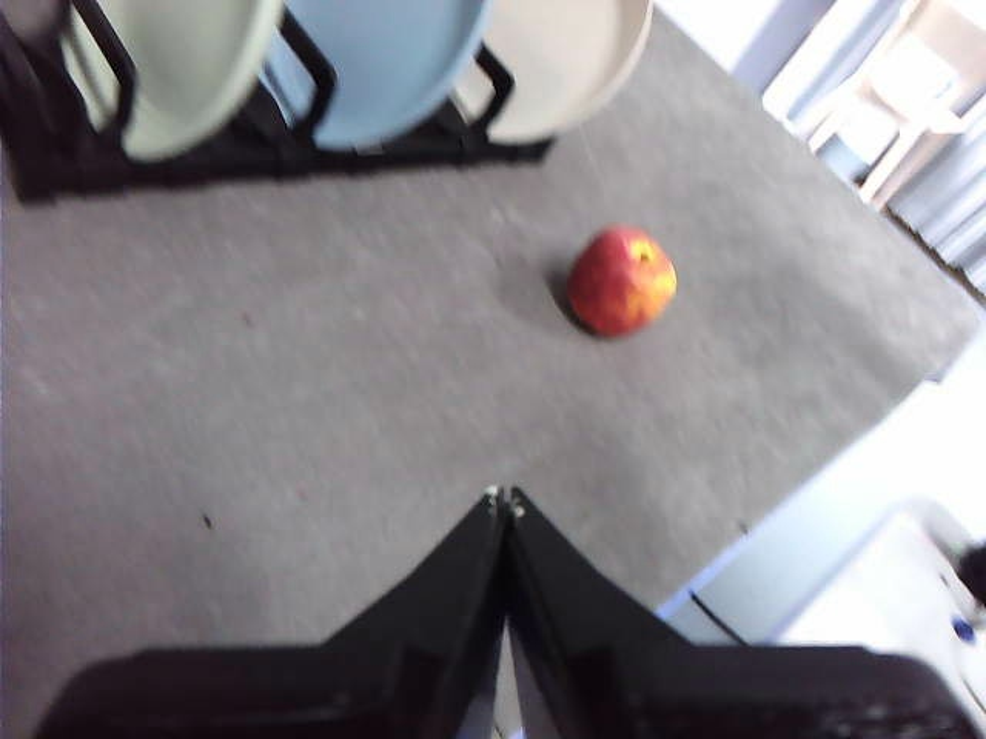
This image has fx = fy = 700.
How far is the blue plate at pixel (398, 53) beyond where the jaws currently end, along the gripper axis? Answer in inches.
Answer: Roughly 14.9 in.
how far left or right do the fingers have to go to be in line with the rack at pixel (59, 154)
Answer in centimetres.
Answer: 23.8 cm to the left, roughly.
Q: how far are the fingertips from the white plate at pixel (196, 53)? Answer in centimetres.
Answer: It's 37.1 cm.
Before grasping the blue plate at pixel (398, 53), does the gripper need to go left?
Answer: yes
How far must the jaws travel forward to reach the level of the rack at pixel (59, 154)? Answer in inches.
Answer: Estimated 10.9 in.
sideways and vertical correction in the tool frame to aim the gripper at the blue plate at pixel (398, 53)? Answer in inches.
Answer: It's 2.7 in to the left and 4.1 in up.
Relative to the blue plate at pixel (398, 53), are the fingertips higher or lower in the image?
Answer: The fingertips are lower in the image.
